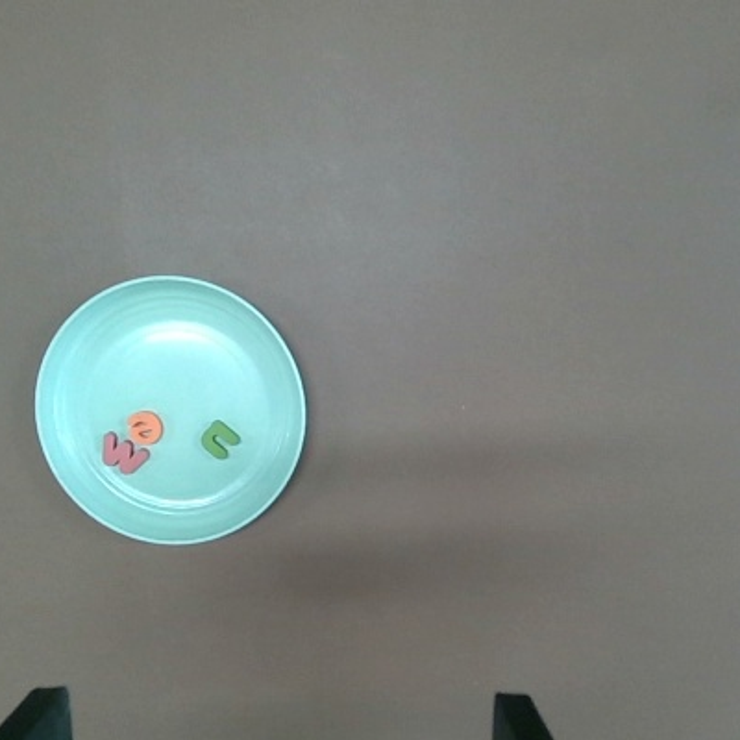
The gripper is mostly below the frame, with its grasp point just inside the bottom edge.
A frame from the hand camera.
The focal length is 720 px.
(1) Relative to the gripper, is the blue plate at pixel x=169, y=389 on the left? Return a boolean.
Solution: true
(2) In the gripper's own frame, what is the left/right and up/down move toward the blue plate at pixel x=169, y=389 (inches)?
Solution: left by 4.4 inches and up by 2.3 inches
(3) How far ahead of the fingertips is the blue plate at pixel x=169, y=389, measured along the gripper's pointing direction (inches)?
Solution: roughly 15.3 inches
